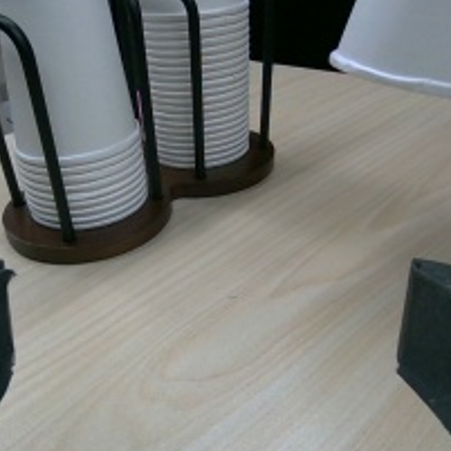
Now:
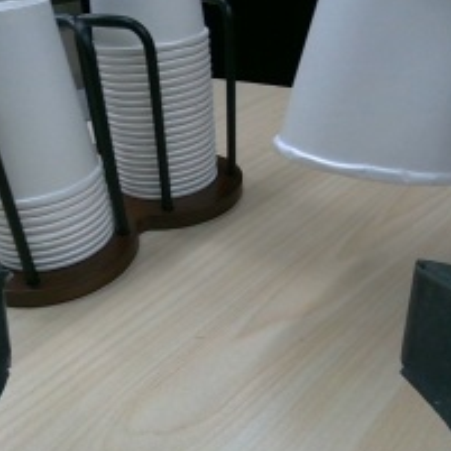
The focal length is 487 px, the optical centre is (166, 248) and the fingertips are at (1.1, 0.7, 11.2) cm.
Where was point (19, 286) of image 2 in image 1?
[55, 242]
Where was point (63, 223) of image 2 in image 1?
[102, 182]
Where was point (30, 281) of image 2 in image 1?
[67, 238]
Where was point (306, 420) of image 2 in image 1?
[338, 374]
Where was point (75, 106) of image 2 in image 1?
[119, 69]
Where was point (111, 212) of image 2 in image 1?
[146, 176]
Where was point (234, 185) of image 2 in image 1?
[266, 158]
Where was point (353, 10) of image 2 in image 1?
out of view
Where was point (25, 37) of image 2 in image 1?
out of view
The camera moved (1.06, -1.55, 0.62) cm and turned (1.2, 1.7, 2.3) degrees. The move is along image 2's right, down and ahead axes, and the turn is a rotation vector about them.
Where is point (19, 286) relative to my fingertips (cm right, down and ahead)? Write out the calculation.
In image 1: (55, 242)
Lens distortion: small
Without the rotation = (55, 242) rotated by (-1.2, -1.7, -2.3) degrees = (40, 257)
Disparity in y = 257 - 286 = -29 px
Pixels from centre = 257 - 248 = 9 px
Depth = (focal length * move down - pixels from centre * move ahead) / disparity = (487 * (-1.55) - 9 * 0.62) / (-29) = (-754.85 - 5.58) / (-29) = -760.43 / (-29) = 26.2 cm
Right of the camera = (x - centre x) * depth / focal length = (19 - 166) * 26.2 / 487 = -7.9 cm
Down from the camera = (y - centre y) * depth / focal length = (286 - 248) * 26.2 / 487 = 2.0 cm
From the fingertips = (right, down, depth) - fingertips = (-7.9, 2.0, 26.2) - (1.1, 0.7, 11.2) = (-9.0, 1.3, 15.0) cm
Would the fingertips close on that exact spot? no
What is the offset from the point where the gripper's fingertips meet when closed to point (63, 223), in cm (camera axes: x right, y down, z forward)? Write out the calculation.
In image 1: (102, 182)
Lens distortion: small
Without the rotation = (102, 182) rotated by (-1.2, -1.7, -2.3) degrees = (85, 195)
Disparity in y = 195 - 223 = -28 px
Pixels from centre = 195 - 248 = -53 px
Depth = (focal length * move down - pixels from centre * move ahead) / disparity = (487 * (-1.55) - (-53) * 0.62) / (-28) = (-754.85 - (-32.86)) / (-28) = -721.99 / (-28) = 25.8 cm
Right of the camera = (x - centre x) * depth / focal length = (63 - 166) * 25.8 / 487 = -5.5 cm
Down from the camera = (y - centre y) * depth / focal length = (223 - 248) * 25.8 / 487 = -1.3 cm
From the fingertips = (right, down, depth) - fingertips = (-5.5, -1.3, 25.8) - (1.1, 0.7, 11.2) = (-6.6, -2.0, 14.6) cm
Would the fingertips close on that exact spot? no
